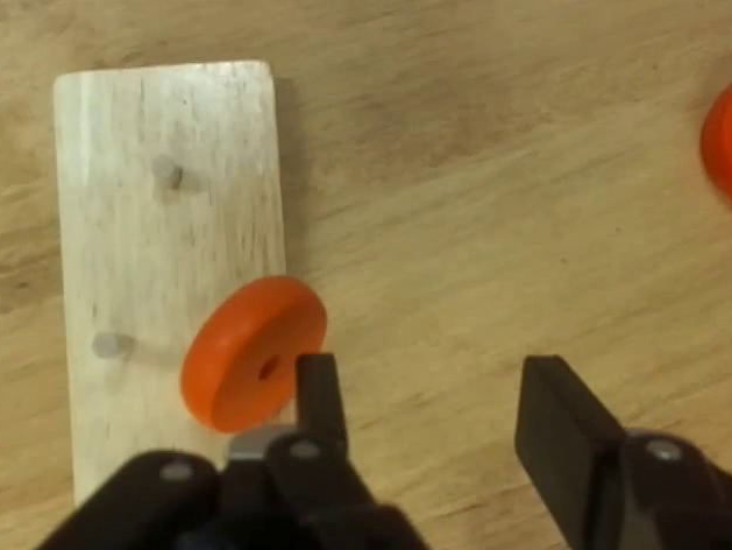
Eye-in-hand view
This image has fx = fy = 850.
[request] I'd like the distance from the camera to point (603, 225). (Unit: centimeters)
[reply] Approximately 22.9 cm.
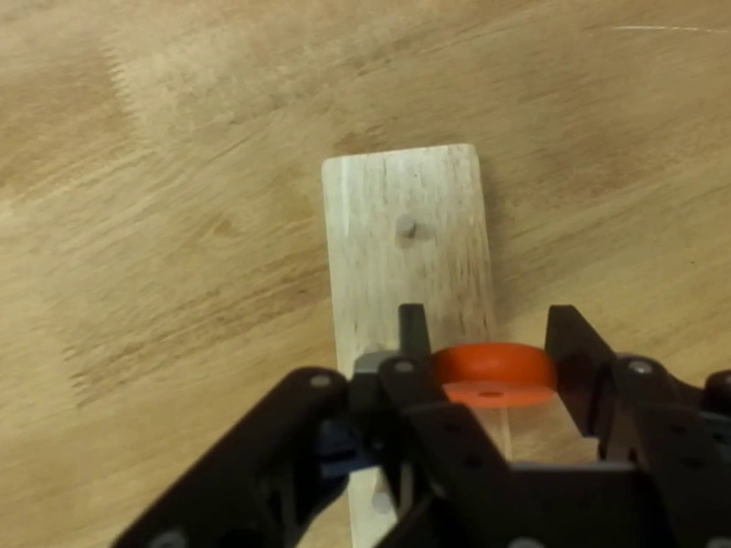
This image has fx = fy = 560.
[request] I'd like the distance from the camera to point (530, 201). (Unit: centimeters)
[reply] Approximately 19.9 cm.
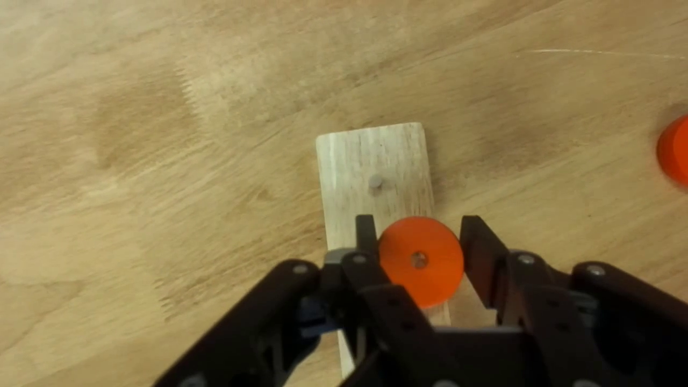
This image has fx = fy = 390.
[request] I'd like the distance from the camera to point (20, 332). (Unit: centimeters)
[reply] Approximately 20.4 cm.
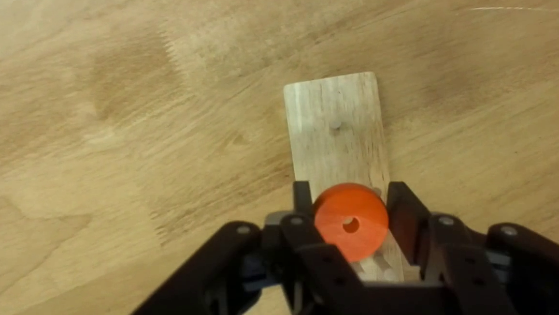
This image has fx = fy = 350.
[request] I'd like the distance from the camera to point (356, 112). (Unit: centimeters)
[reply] Approximately 20.7 cm.
